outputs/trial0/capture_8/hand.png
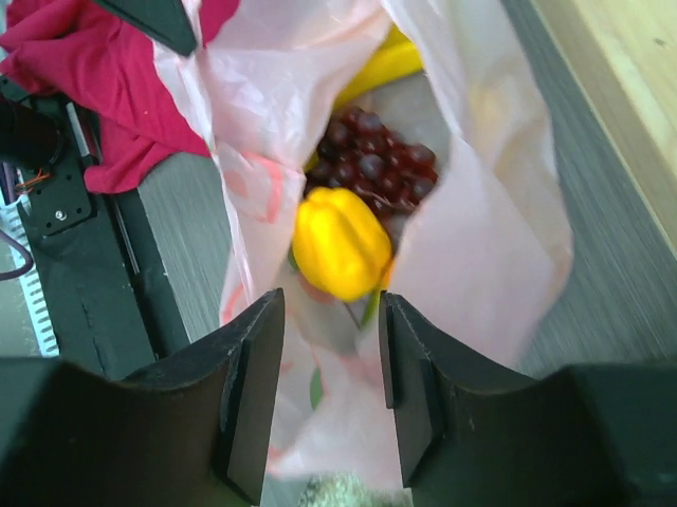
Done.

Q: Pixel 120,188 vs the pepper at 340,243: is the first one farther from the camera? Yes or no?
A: Yes
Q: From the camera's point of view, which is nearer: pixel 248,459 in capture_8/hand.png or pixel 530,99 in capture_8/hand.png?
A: Pixel 248,459 in capture_8/hand.png
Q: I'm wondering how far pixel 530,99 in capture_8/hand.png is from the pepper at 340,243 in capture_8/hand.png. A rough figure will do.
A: 20 cm
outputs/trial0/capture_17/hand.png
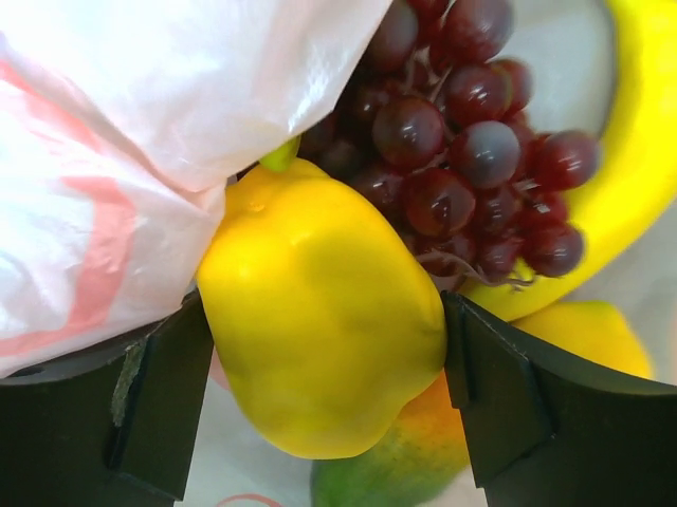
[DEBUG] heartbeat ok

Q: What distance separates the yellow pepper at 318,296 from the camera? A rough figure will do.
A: 11 cm
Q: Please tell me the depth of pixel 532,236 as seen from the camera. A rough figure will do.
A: 13 cm
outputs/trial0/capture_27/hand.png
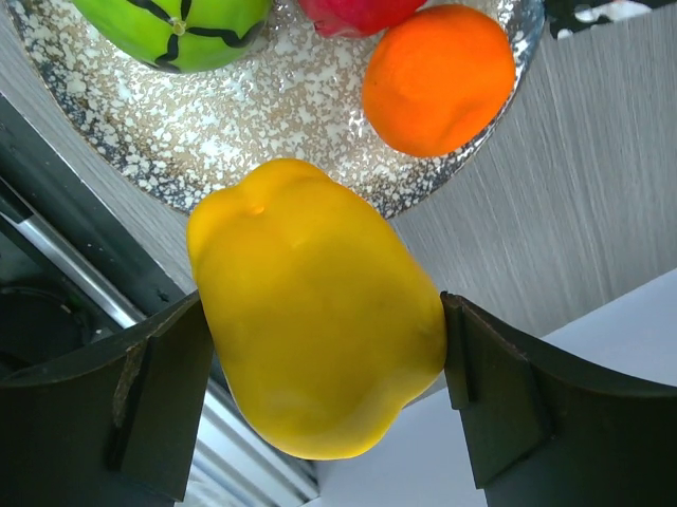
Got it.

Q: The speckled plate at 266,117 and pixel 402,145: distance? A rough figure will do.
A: 8 cm
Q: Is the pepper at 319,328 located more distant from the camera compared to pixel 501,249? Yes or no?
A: No
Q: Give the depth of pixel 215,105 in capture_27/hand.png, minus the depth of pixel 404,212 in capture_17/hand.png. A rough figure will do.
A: 11 cm
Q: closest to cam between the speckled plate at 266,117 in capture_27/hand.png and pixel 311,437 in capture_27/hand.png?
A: Pixel 311,437 in capture_27/hand.png
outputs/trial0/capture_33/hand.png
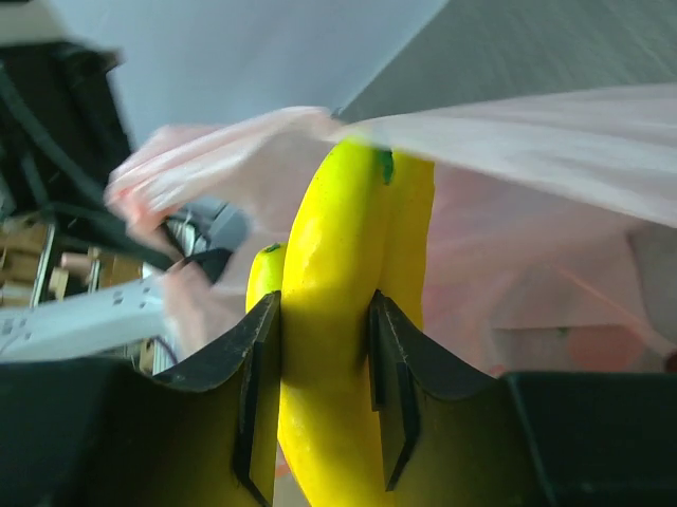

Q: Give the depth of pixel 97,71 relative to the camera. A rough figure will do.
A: 22 cm
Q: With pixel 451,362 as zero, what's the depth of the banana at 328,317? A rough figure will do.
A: 4 cm
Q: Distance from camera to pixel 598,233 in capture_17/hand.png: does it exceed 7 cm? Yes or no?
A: Yes
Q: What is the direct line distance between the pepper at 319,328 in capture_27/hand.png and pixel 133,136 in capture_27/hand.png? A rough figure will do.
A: 18 cm
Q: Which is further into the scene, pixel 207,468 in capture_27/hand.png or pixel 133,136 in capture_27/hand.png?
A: Pixel 207,468 in capture_27/hand.png
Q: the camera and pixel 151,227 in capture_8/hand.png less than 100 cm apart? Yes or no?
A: Yes
